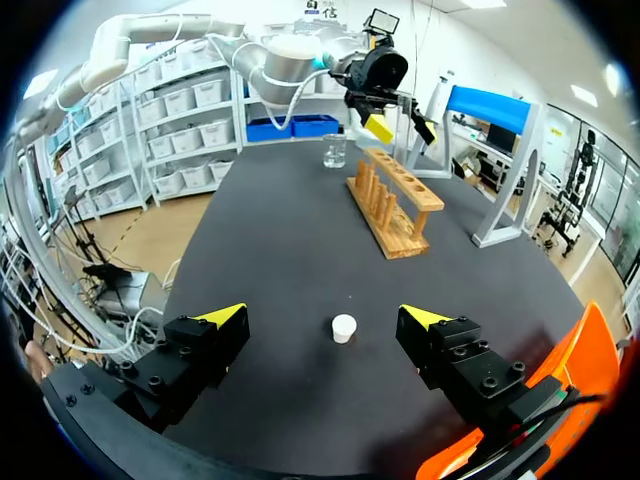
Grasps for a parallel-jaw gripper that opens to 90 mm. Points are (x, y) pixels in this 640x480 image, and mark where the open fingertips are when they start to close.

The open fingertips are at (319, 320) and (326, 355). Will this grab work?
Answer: No

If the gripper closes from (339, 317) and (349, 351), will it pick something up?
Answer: Yes

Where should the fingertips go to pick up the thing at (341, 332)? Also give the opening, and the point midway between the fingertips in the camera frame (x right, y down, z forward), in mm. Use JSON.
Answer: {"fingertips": [[321, 330], [364, 337]], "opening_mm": 42, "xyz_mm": [18, 97, 187]}

